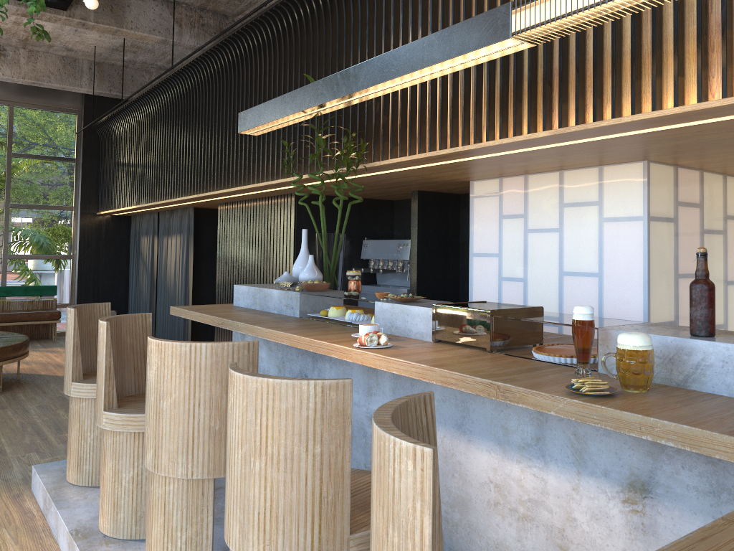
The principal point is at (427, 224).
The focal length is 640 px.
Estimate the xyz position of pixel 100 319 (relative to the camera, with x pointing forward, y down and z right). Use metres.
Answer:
(3.00, 0.45, -1.54)

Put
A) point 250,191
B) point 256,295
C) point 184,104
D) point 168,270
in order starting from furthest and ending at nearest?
point 168,270
point 184,104
point 250,191
point 256,295

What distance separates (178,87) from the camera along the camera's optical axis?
24.9ft

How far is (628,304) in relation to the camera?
394 cm

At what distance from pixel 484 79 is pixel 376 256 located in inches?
124

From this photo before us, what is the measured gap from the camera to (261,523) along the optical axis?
1652 mm

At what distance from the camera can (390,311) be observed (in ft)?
10.2

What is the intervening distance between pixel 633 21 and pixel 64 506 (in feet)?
11.9

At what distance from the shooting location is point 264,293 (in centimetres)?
423

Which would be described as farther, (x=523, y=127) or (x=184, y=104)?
(x=184, y=104)

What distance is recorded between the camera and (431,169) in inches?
174

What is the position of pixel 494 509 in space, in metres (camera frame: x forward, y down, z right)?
(2.52, 1.12, 0.27)

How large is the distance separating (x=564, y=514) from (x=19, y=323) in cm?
997

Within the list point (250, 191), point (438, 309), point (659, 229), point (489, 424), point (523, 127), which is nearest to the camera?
point (489, 424)

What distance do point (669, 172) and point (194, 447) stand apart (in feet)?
10.4

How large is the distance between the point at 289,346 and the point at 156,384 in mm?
1602

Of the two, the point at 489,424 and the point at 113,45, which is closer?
the point at 489,424

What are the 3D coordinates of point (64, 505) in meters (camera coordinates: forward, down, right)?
(3.23, 1.43, -1.84)

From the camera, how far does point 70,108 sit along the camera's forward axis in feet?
35.0

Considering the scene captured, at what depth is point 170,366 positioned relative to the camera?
2.30 m

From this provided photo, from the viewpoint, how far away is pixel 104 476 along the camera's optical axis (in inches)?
115

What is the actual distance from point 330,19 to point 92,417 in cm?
316

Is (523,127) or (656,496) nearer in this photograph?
(656,496)
